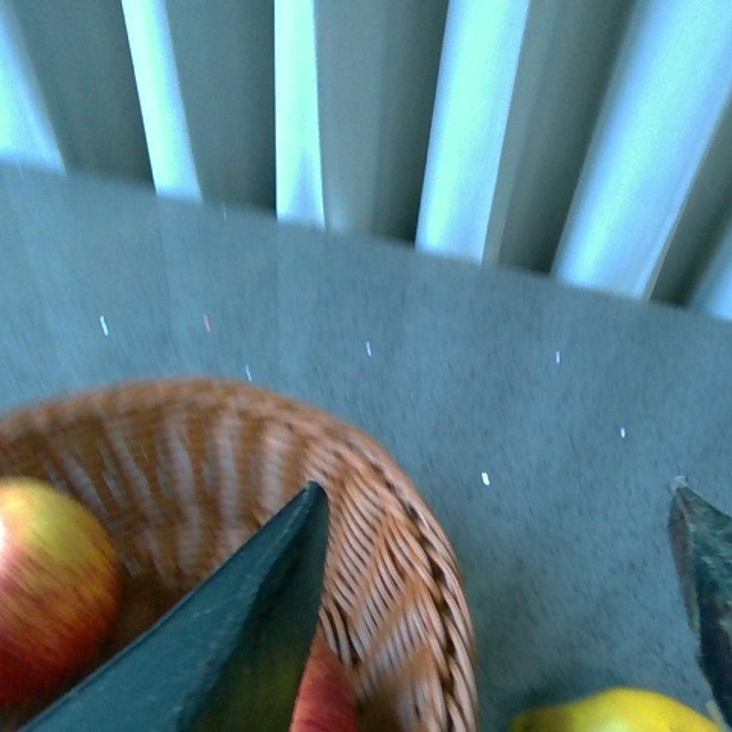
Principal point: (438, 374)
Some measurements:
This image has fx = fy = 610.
- Estimate the red apple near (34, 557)'s position minus the fingertip point, component-wise along the camera axes x right, y down, z forward, in centimetres.
= (-13.7, 3.7, 8.9)
